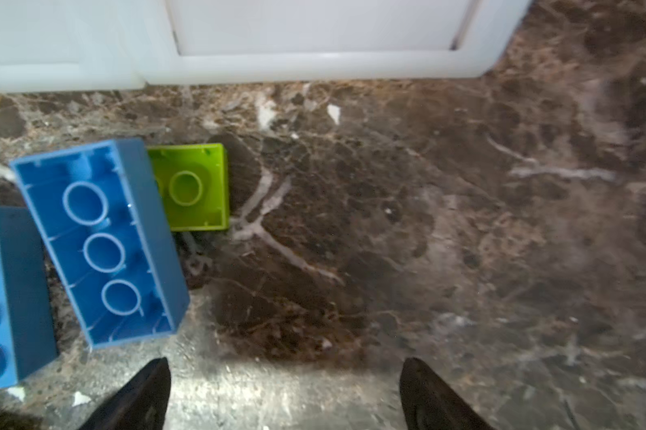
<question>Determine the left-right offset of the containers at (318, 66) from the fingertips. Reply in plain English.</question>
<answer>The lateral offset of the containers at (318, 66) from the gripper fingertips is 13 mm to the right.</answer>
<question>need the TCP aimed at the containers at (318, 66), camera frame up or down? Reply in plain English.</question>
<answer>In my own camera frame, to point at the containers at (318, 66) I have to go up.</answer>
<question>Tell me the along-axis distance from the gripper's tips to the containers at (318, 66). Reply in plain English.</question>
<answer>Counting only the direction the gripper points, the containers at (318, 66) is ahead of the jaw tips by 42 mm.</answer>
